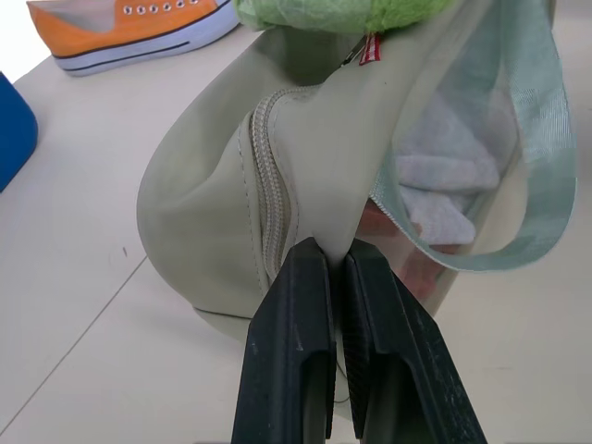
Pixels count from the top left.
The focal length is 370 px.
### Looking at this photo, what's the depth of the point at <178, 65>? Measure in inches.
16.6 in

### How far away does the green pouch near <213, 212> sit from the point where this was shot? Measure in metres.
0.110 m

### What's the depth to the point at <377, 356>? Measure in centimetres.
6.0 cm

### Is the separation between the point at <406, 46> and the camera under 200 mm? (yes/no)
yes

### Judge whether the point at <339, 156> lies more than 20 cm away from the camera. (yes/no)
no

